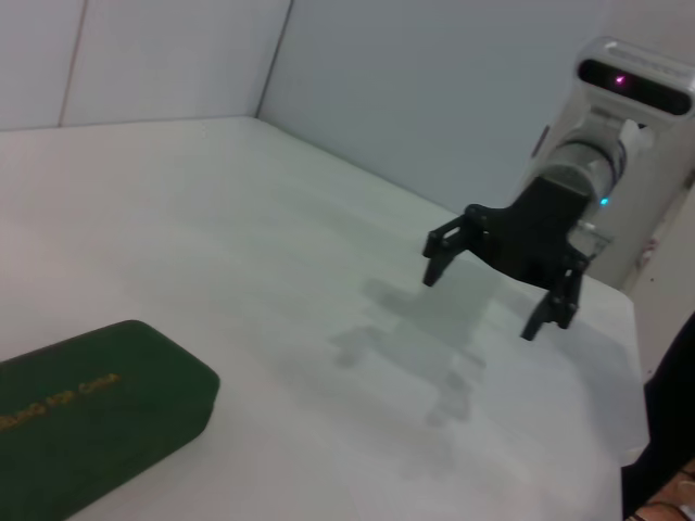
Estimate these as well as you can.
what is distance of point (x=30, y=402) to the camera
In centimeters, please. Its depth is about 29.1 centimeters.
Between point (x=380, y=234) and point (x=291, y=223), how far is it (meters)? I get 0.118 meters.
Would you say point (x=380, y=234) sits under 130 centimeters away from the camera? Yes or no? Yes.
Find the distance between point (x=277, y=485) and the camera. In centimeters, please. Around 32.2 centimeters.
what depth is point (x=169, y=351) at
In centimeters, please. Its depth is about 35.8 centimeters.
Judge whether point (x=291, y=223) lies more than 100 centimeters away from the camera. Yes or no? No.
